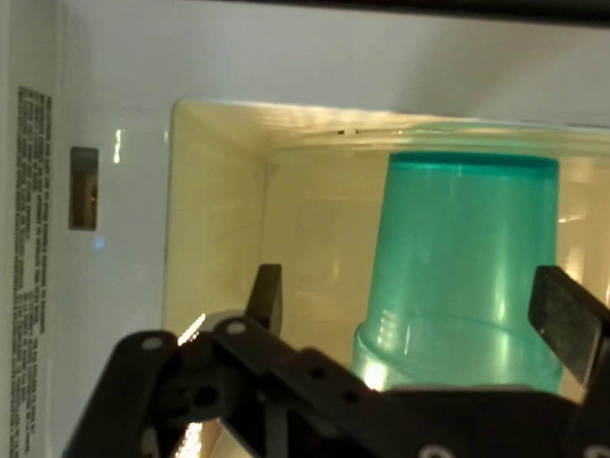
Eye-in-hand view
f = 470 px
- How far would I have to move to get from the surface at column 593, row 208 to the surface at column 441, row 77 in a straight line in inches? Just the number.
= 12.5
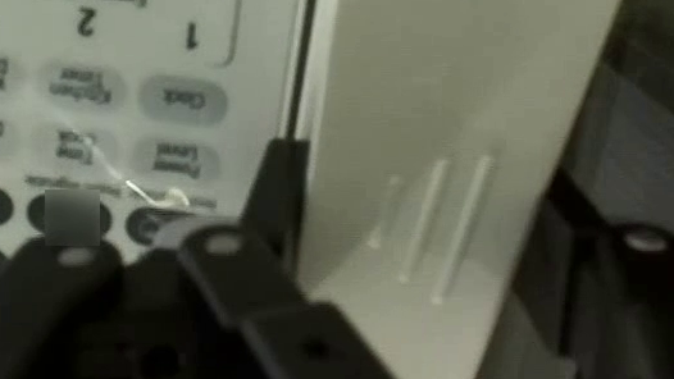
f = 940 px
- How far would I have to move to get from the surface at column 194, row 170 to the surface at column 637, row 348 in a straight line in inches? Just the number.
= 3.5
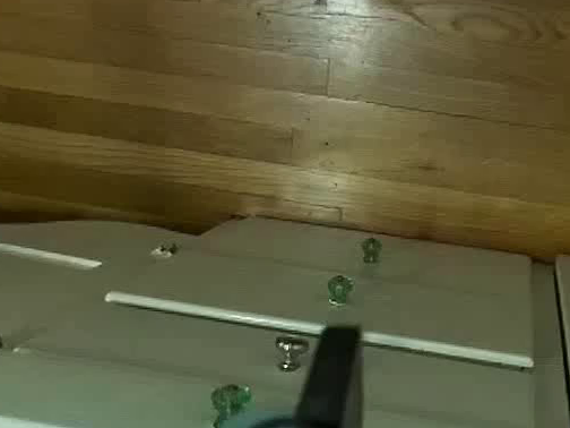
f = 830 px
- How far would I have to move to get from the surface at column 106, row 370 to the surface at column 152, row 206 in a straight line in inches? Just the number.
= 29.5
